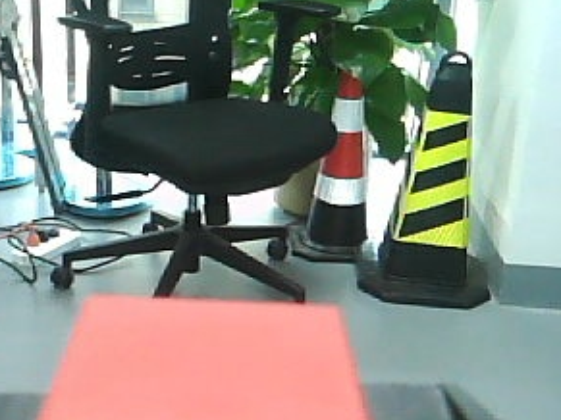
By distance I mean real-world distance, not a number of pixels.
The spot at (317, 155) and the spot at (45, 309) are 0.74 m apart.
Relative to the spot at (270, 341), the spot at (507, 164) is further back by 2.29 m.
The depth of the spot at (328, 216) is 2.61 m.
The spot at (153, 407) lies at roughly 0.08 m from the camera.
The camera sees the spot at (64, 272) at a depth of 2.32 m.
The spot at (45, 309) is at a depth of 2.23 m.
